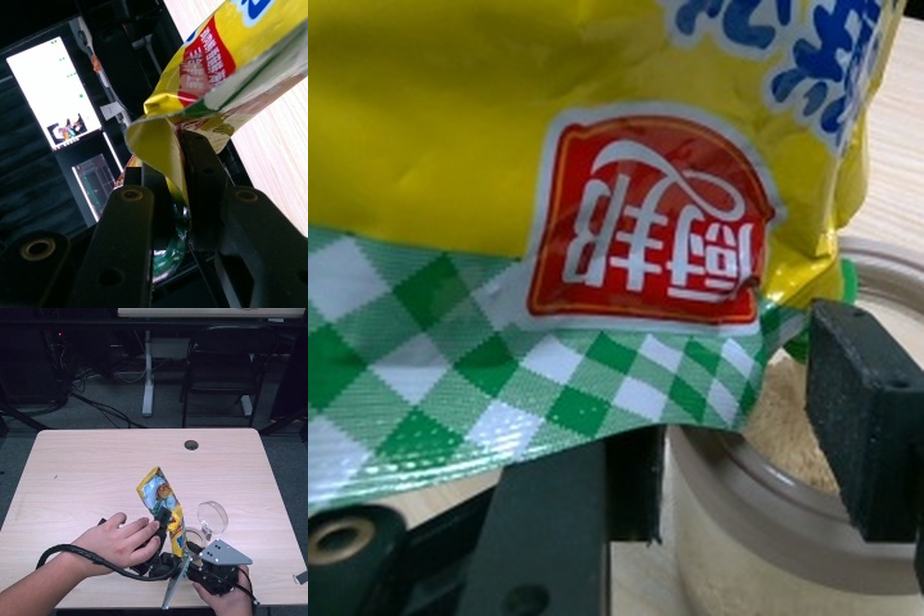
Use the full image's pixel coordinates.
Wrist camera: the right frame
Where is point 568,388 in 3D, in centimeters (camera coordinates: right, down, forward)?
(-0.6, 1.1, 7.9)

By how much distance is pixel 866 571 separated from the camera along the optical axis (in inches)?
3.08

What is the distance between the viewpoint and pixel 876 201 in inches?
11.66

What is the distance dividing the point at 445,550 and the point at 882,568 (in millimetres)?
59

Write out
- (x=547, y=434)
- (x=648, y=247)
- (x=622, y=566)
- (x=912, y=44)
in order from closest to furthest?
(x=547, y=434), (x=648, y=247), (x=622, y=566), (x=912, y=44)

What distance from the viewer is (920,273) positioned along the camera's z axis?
123mm

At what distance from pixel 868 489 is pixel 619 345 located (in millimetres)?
41

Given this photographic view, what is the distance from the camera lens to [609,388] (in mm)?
81

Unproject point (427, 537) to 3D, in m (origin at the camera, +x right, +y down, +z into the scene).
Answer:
(-0.020, 0.025, 0.065)

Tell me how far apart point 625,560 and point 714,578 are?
5.2cm

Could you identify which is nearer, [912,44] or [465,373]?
[465,373]

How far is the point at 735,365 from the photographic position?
0.311 ft

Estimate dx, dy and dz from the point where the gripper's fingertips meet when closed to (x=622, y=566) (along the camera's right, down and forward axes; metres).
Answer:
(-0.021, 0.075, 0.066)

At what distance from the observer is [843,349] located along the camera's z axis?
0.075 metres

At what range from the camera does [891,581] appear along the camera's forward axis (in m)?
0.078

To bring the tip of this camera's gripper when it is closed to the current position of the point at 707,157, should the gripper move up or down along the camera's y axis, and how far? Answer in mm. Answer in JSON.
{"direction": "up", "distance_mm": 29}

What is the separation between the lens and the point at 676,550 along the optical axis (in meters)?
0.168

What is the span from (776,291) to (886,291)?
48mm

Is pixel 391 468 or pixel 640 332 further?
pixel 640 332

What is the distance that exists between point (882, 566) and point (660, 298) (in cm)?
5.1

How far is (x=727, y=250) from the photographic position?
0.092m

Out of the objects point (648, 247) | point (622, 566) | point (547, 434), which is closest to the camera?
point (547, 434)

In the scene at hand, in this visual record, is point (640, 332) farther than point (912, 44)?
No

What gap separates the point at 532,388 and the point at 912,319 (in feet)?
0.315

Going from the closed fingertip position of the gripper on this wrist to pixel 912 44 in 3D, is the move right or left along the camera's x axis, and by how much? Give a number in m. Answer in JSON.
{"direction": "right", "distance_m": 0.228}

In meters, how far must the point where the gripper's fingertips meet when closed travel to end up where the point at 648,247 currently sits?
0.035

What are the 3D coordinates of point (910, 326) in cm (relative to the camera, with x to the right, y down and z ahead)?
(7.1, 0.5, 12.6)
